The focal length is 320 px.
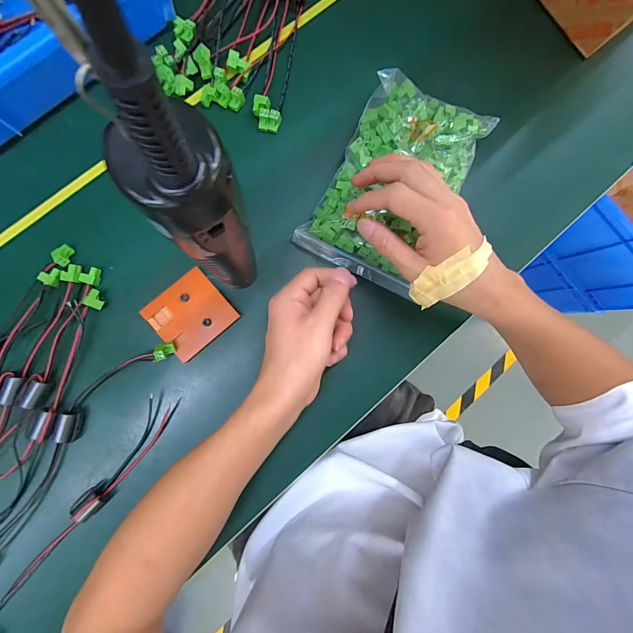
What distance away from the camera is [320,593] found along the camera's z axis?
10.20 inches

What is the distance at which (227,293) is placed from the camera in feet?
1.15

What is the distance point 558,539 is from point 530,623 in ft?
0.19

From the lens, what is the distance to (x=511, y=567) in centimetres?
21.1

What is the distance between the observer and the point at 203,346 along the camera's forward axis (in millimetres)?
342

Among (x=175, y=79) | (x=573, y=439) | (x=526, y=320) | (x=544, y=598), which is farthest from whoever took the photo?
(x=175, y=79)

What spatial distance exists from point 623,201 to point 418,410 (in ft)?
2.67

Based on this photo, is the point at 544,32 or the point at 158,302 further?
the point at 544,32

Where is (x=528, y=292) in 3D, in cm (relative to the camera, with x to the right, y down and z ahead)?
(18.7, -2.1, 28.6)

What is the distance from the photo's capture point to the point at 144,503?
27.1 centimetres

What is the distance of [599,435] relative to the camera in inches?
11.27

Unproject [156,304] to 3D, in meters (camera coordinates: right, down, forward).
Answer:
(-0.168, -0.012, 0.340)

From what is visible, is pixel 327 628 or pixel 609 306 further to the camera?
pixel 609 306

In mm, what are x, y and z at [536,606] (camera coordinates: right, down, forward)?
(127, 167, 187)

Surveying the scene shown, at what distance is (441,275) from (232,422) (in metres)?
0.21

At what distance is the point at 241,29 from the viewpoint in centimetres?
37.2

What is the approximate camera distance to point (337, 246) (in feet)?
1.15

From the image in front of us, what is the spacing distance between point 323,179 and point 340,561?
38.5 centimetres

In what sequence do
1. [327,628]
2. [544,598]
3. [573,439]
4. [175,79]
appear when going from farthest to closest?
[175,79]
[573,439]
[327,628]
[544,598]

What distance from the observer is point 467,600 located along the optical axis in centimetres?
19.8

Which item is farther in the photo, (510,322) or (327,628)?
(510,322)

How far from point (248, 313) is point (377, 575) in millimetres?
259

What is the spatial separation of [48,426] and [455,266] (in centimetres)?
40.4
